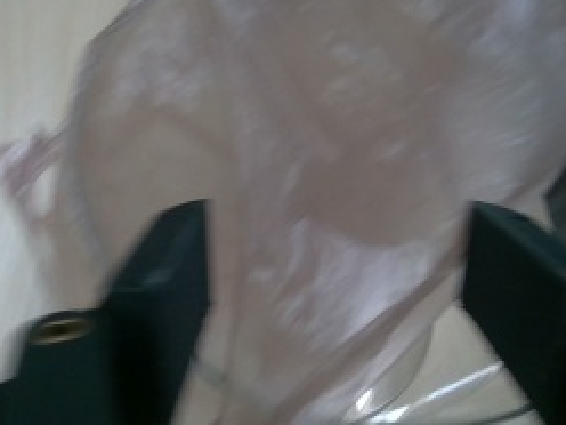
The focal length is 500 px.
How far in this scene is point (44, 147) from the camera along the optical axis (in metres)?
0.307

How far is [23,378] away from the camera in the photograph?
0.058 metres

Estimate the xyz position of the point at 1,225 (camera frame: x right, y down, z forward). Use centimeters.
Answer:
(-15.9, 0.7, 28.3)

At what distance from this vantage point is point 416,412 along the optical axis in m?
0.253

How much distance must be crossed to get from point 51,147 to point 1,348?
0.121m

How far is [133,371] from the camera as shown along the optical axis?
0.239 feet

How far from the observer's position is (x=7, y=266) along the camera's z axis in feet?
0.893

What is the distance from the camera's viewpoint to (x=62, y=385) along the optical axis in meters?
0.057

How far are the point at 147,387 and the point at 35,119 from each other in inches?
11.49

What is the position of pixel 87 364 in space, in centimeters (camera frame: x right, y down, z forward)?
(-2.3, 1.8, 6.0)

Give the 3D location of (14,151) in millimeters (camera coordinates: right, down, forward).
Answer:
(-164, -37, 305)

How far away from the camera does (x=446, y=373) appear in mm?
262

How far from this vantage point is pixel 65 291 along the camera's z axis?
267 mm

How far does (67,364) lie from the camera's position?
0.196ft
